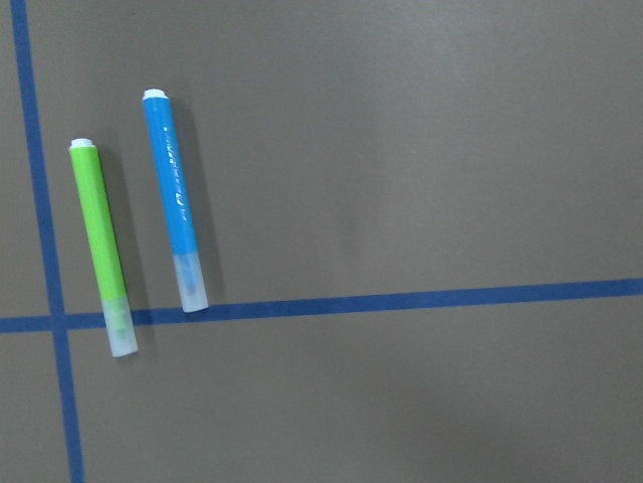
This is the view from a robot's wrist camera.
* **camera range to the point at column 234, row 131:** 28 cm
* **est. distance the point at column 511, row 282 to the point at column 234, row 131:** 19 cm
* **depth to the point at column 23, row 46:** 29 cm
* **camera range to the point at column 265, row 344:** 29 cm
* **distance camera to the point at column 121, row 39:** 28 cm
* **the point at column 23, row 46 to the point at column 121, row 39 straight line:** 6 cm
* **depth of the point at column 516, row 403:** 28 cm
